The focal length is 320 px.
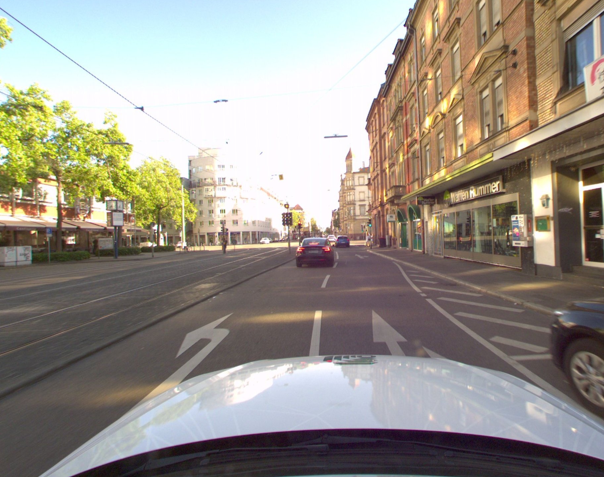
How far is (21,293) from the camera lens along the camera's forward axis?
1121 centimetres

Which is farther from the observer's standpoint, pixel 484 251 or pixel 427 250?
pixel 427 250

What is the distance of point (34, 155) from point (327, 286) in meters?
25.3

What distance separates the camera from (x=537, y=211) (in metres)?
9.10

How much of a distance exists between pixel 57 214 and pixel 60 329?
3000 centimetres

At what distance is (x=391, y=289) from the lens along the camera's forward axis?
873 centimetres

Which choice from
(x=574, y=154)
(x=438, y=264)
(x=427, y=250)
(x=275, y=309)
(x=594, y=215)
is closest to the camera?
(x=275, y=309)

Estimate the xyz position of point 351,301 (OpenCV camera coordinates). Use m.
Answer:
(1.18, 1.43, 7.31)

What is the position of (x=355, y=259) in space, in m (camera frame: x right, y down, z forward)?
(3.50, 1.32, 20.06)

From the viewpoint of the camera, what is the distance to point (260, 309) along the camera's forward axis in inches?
273

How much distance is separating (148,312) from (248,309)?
1899 millimetres

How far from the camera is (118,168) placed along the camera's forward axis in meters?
37.3

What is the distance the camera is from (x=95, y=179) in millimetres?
32593

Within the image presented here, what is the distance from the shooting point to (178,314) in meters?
6.97

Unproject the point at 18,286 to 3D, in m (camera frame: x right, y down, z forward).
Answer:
(-10.82, 1.85, 14.22)

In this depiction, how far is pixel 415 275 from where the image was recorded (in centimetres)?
1142

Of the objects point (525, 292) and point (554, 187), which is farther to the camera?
point (554, 187)

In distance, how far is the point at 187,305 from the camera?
296 inches

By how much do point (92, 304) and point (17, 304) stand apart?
2150 millimetres

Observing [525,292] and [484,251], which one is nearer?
[525,292]

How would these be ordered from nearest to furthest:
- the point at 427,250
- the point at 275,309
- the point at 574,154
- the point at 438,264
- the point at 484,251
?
1. the point at 275,309
2. the point at 574,154
3. the point at 484,251
4. the point at 438,264
5. the point at 427,250

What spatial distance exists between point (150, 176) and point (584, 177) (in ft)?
164

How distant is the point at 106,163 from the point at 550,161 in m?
39.9
